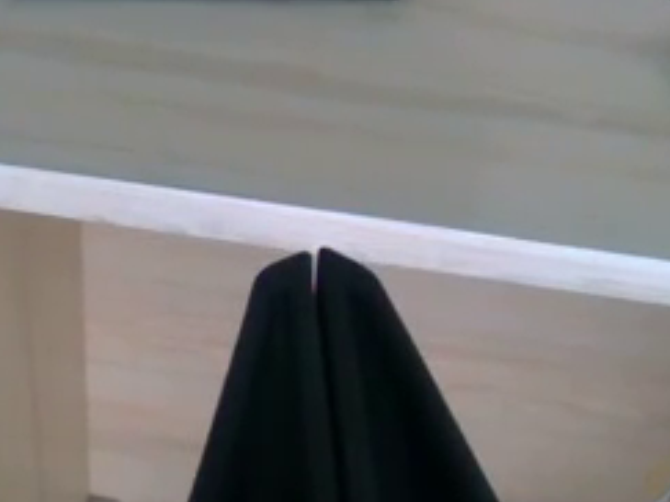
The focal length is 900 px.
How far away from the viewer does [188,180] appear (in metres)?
0.30

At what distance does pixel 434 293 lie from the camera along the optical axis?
0.83 metres

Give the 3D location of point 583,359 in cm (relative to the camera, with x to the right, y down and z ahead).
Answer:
(23.1, 10.5, 87.0)

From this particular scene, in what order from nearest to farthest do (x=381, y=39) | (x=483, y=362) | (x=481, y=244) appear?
(x=481, y=244)
(x=381, y=39)
(x=483, y=362)

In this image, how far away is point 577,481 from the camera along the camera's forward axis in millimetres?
970

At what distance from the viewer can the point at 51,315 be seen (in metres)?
0.73

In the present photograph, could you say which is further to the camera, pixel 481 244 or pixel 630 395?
pixel 630 395

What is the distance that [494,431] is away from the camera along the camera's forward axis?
3.059 ft

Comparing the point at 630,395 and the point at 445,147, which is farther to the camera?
the point at 630,395

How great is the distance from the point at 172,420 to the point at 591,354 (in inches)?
16.63

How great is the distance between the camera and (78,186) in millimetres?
302

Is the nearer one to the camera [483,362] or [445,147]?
[445,147]

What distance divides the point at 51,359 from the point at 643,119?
1.764ft

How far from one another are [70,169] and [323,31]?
0.17m

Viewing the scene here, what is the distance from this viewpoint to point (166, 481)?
97.2cm

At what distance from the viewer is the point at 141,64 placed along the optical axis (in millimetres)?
372

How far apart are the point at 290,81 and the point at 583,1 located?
22.1 centimetres

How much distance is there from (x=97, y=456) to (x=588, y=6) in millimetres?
692

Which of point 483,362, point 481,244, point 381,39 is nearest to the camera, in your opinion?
point 481,244

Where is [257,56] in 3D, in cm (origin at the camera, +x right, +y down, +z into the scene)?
(-3.6, -8.4, 39.4)

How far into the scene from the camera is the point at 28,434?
71.3 centimetres

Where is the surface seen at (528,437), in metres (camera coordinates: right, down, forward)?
(0.194, 0.194, 0.935)

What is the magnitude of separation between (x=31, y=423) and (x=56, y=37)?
43.2cm
